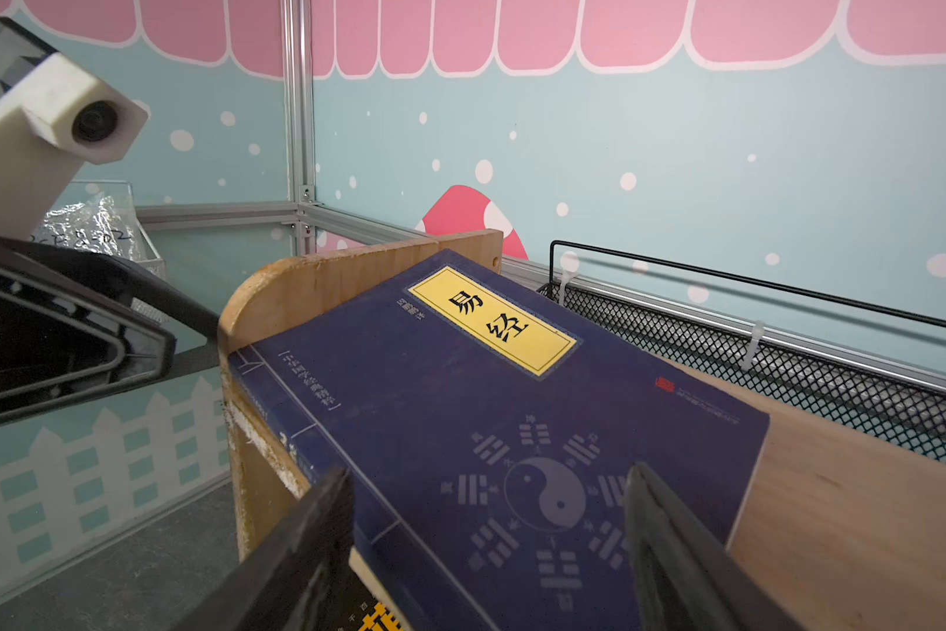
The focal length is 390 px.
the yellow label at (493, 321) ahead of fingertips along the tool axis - 109 millimetres
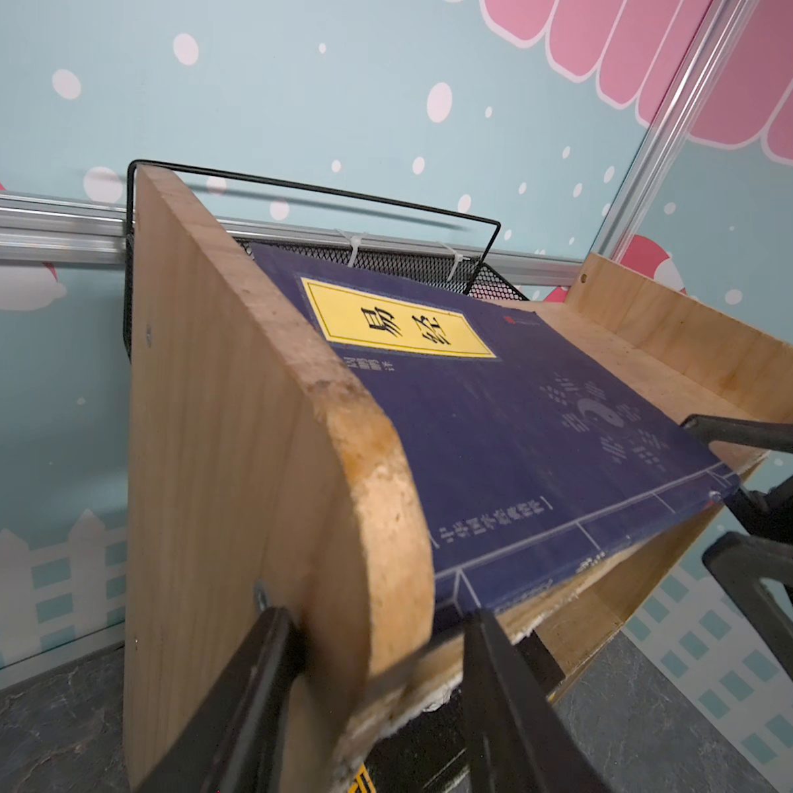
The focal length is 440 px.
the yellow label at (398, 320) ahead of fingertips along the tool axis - 115 millimetres
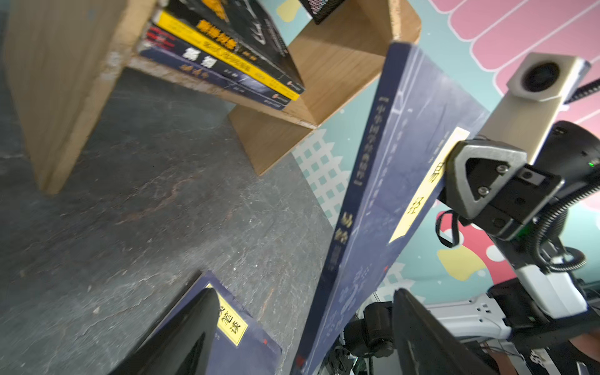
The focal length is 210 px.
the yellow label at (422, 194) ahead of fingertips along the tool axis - 71 millimetres
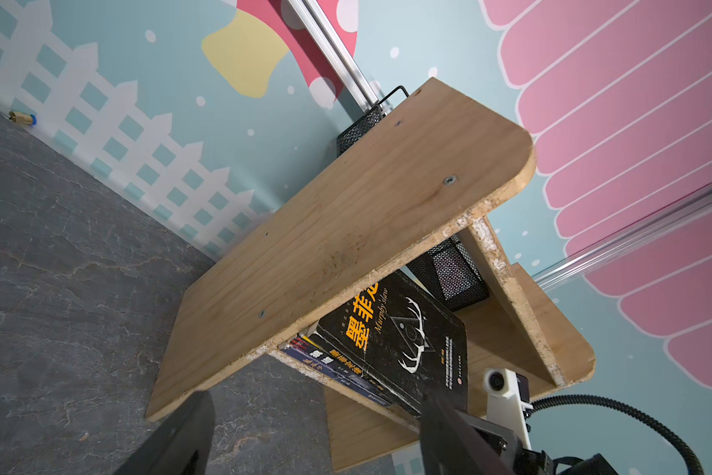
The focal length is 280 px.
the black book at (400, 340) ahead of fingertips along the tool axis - 187 millimetres
